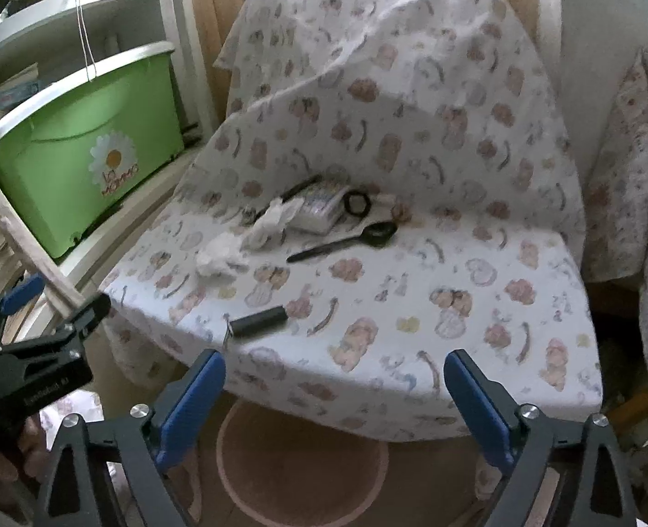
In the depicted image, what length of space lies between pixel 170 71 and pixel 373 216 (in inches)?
22.63

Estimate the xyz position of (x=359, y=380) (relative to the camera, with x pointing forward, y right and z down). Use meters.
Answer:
(0.184, 0.024, 0.081)

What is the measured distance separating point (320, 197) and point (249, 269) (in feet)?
0.360

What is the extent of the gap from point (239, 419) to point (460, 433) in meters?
0.317

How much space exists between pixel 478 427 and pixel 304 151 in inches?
13.27

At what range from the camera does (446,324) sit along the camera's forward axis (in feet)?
0.675

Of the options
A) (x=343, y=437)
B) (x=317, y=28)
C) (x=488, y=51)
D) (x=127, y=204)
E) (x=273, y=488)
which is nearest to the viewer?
(x=488, y=51)

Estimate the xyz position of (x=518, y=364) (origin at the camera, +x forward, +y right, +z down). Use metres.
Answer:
(0.166, 0.147, 0.076)

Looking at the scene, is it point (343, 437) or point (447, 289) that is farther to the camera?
point (343, 437)

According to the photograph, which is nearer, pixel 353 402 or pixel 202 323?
pixel 353 402

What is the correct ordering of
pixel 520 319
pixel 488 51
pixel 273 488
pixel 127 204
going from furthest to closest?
pixel 127 204, pixel 273 488, pixel 488 51, pixel 520 319

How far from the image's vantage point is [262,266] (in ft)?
0.928

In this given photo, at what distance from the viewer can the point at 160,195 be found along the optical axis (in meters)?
0.468

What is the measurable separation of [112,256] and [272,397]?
37.4 centimetres

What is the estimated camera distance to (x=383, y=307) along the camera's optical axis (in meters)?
0.228

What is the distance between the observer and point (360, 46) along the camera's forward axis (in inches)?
10.10

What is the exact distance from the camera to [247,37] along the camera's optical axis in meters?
0.395

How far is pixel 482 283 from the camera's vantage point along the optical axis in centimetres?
22.9

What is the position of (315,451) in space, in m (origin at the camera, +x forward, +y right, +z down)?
(0.475, -0.020, 0.375)

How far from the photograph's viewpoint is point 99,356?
14.08 inches

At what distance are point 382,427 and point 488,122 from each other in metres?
0.345

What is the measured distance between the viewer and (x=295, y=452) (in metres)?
0.478

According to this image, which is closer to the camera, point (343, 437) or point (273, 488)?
point (273, 488)
